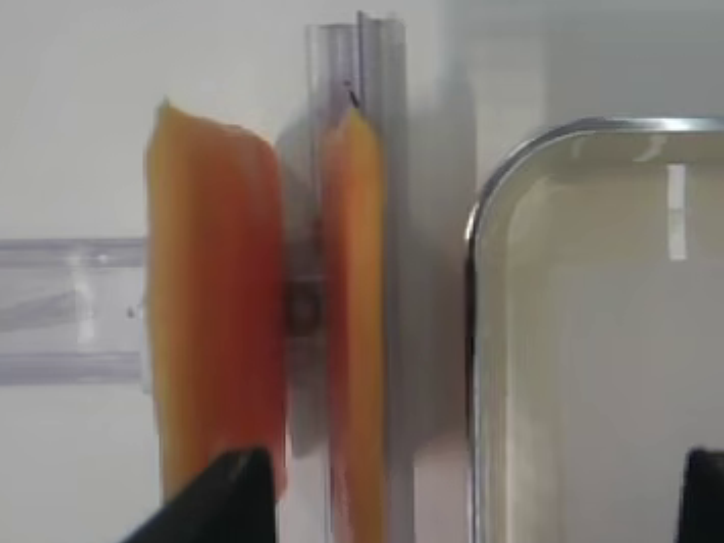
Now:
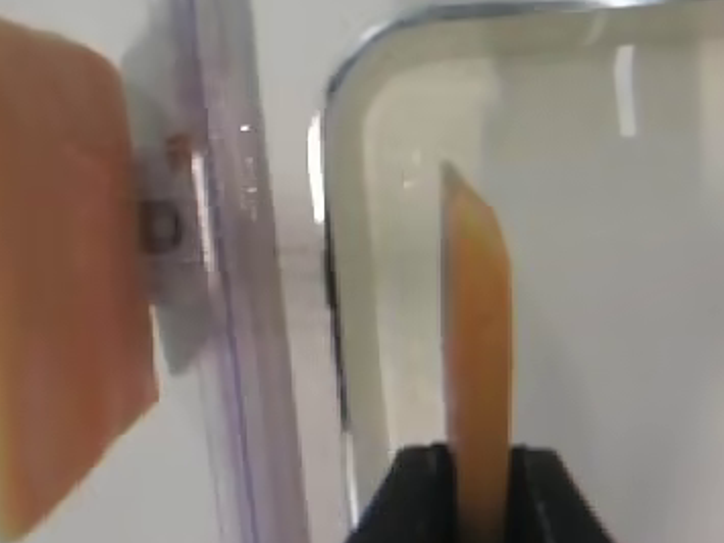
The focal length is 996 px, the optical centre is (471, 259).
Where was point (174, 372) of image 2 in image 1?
[298, 454]
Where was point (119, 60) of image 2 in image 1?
[275, 143]
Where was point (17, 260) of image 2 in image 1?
[202, 355]
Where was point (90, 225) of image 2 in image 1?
[253, 313]
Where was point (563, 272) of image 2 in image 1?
[696, 381]
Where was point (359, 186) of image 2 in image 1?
[498, 280]
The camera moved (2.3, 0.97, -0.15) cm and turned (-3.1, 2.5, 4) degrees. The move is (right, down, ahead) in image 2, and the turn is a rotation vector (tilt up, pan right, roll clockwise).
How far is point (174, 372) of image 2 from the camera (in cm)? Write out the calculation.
In image 1: (298, 454)
Lens distortion: small
With the camera's turn undone = (298, 454) rotated by (3.1, -2.5, -4) degrees = (267, 413)
Disparity in x = 267 − 174 = 93 px
Pixels from centre = 267 − 471 = -204 px
Depth = (focal length × move right − pixels from centre × move ahead) / disparity = (996 × 2.3 − (-204) × (-0.15)) / 93 = (2290.8 − 30.6) / 93 = 2260.2 / 93 = 24.3 cm
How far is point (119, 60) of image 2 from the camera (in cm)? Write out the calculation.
In image 1: (275, 143)
Lens distortion: small
With the camera's turn undone = (275, 143) rotated by (3.1, -2.5, -4) degrees = (218, 102)
Disparity in x = 218 − 119 = 99 px
Pixels from centre = 218 − 471 = -253 px
Depth = (focal length × move right − pixels from centre × move ahead) / disparity = (996 × 2.3 − (-253) × (-0.15)) / 99 = (2290.8 − 37.95) / 99 = 2252.85 / 99 = 22.8 cm
